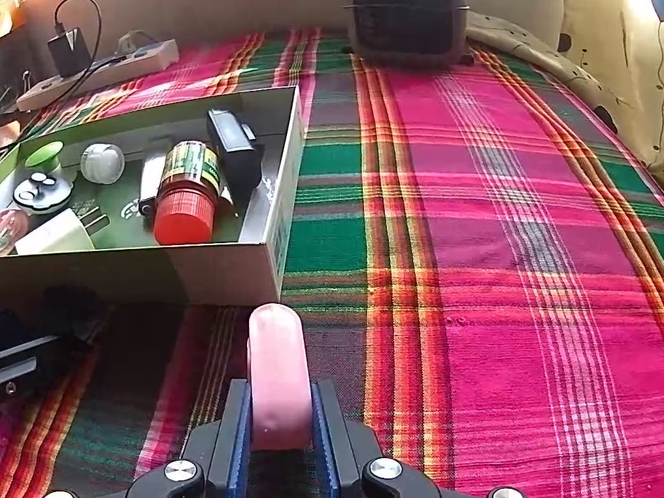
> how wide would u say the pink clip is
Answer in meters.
It measures about 0.017 m.
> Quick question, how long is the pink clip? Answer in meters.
I'd say 0.046 m.
